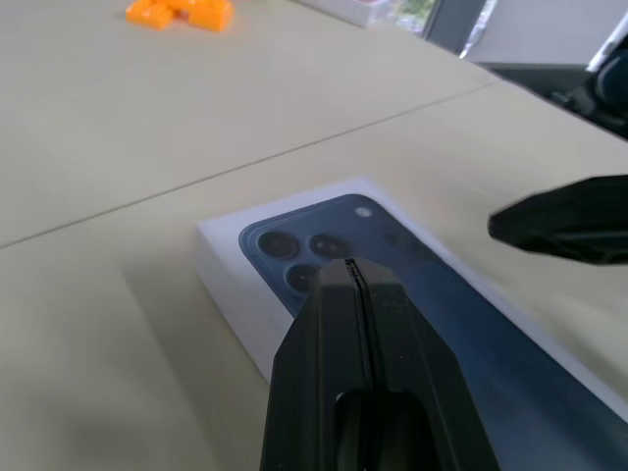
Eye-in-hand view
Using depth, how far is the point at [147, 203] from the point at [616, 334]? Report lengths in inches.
roughly 9.5 in
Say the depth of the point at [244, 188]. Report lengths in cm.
roughly 20.3 cm
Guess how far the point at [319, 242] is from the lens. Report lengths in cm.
roughly 14.5 cm
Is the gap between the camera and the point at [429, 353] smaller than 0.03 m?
nope
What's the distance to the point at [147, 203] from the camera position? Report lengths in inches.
roughly 7.0 in
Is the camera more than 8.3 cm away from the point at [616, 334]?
yep
